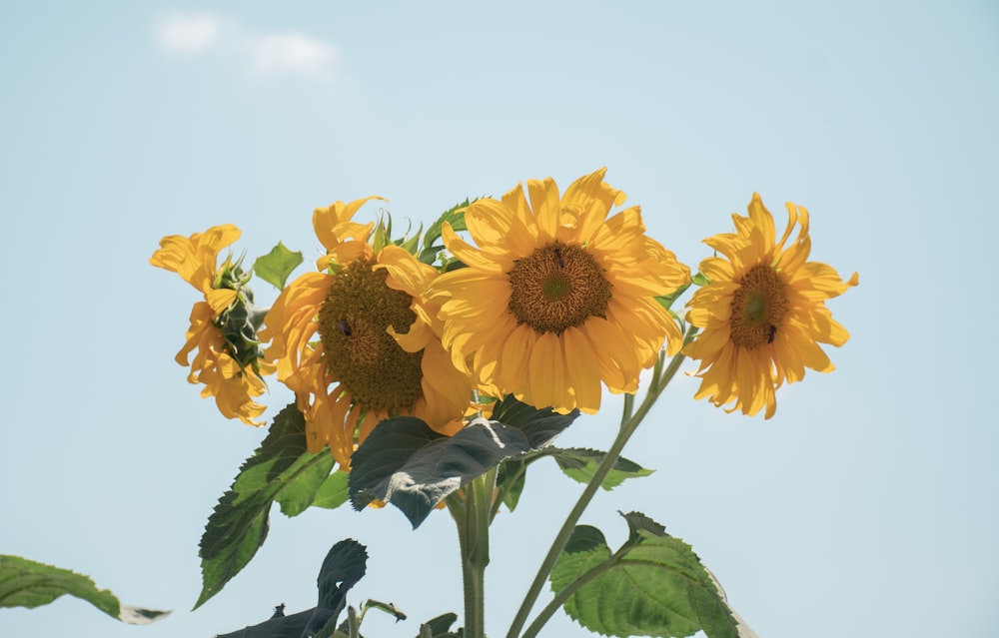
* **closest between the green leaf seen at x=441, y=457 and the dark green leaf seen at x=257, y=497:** green leaf
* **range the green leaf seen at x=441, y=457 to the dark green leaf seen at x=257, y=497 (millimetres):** 196
